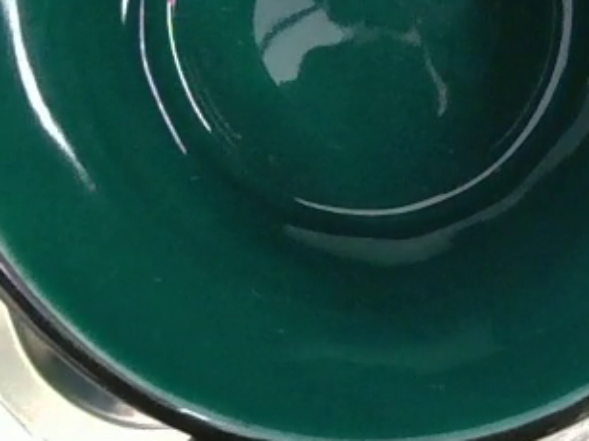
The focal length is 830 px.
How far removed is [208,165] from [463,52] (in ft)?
0.160

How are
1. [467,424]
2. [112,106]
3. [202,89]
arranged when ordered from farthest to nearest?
[202,89]
[112,106]
[467,424]

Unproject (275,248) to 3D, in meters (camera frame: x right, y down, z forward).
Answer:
(-0.003, 0.005, 0.136)

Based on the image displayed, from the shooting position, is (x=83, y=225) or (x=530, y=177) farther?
(x=530, y=177)

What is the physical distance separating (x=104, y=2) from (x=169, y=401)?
68 millimetres

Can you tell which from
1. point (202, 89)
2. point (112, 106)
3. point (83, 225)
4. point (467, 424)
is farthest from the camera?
point (202, 89)

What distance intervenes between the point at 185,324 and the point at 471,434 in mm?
39

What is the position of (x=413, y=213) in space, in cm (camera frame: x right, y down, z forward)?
(2.2, -0.1, 14.7)

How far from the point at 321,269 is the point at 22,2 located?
5.7 cm

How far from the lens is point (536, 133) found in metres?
0.143

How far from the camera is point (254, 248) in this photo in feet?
0.435

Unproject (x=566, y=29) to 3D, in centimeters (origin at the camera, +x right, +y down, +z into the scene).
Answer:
(4.6, -3.2, 13.8)

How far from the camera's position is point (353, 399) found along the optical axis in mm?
95

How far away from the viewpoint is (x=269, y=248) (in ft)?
0.442

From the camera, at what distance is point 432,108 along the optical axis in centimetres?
14.7

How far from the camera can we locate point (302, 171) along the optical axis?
151mm

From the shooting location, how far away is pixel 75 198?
0.110 m

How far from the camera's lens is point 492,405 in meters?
0.089

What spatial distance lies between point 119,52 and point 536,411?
0.086 meters

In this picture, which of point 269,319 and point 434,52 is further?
point 434,52

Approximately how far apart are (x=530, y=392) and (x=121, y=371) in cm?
4.4

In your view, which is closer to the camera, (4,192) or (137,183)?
(4,192)

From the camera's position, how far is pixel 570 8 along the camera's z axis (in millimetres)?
137
